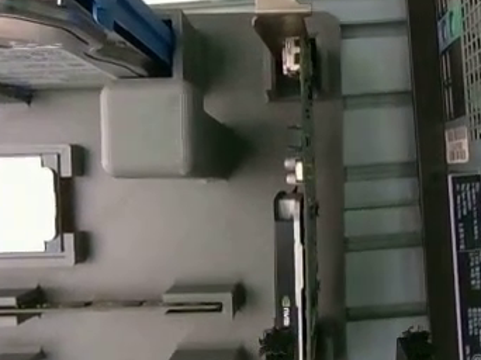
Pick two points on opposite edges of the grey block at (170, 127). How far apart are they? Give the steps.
Physical span: about 2.9 cm
Edges: (170, 79), (170, 177)
Span in the image = 177 - 79 = 98 px
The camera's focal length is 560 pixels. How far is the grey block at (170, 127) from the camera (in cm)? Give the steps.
Depth = focal length * physical span / span in the image = 560 * 2.9 / 98 = 16.6 cm
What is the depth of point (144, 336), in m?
0.304
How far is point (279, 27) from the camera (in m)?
0.204
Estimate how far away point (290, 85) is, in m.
0.282
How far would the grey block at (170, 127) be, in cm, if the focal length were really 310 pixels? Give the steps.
Depth = focal length * physical span / span in the image = 310 * 2.9 / 98 = 9.2 cm
